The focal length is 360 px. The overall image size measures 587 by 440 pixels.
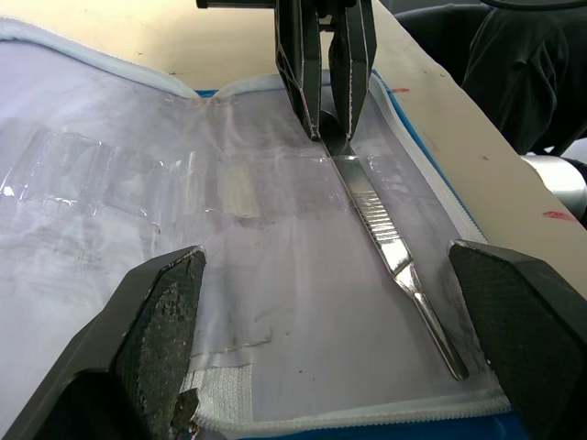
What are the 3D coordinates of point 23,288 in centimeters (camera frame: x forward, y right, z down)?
(9.0, -6.9, 1.8)

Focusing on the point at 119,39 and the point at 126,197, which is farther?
the point at 119,39

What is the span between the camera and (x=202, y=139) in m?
0.143

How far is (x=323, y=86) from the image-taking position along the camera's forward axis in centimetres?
16.4

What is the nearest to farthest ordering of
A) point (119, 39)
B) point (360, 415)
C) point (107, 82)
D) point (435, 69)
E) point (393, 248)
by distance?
point (360, 415), point (393, 248), point (107, 82), point (435, 69), point (119, 39)

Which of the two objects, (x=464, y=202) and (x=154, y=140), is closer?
(x=464, y=202)

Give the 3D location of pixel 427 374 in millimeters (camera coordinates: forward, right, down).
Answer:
(80, 30, 35)

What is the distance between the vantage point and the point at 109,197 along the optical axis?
11.6 cm

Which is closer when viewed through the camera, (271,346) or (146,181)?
(271,346)

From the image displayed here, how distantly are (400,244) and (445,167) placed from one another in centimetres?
4.6

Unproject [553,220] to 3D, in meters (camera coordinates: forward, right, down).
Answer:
(0.116, 0.084, 0.000)

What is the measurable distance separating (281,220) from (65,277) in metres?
0.061

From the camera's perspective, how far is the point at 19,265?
95 mm

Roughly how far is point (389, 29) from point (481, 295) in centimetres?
21.1

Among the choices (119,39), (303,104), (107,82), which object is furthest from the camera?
(119,39)

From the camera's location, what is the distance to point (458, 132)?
15.0 centimetres

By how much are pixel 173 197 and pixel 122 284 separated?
0.053 metres

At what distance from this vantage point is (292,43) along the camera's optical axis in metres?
0.132

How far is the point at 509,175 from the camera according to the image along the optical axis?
13.1cm

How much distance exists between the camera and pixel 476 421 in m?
0.074

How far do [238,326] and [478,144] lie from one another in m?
0.118

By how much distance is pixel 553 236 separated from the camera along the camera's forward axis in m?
0.111
